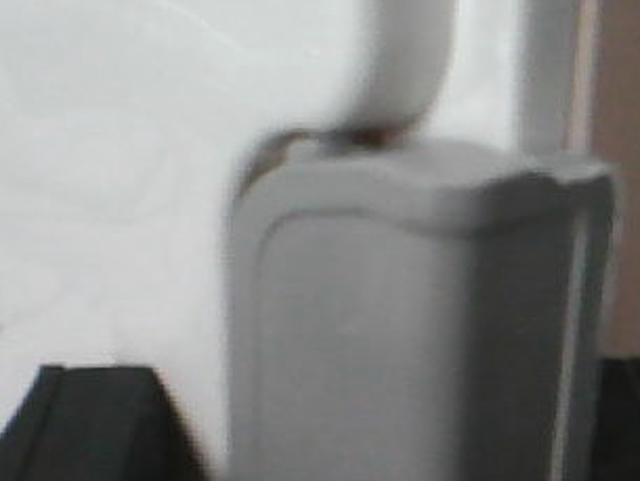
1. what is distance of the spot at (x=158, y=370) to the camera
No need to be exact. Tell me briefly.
The camera is 4 inches from the spot at (x=158, y=370).
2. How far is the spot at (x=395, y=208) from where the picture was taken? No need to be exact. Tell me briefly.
The camera is 3 inches from the spot at (x=395, y=208).
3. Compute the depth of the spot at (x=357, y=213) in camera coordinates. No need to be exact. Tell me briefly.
About 3 inches.
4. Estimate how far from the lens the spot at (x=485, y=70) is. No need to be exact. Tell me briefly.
It's about 3 inches away.
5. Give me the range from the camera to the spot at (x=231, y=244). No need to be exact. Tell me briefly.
4 inches, roughly.
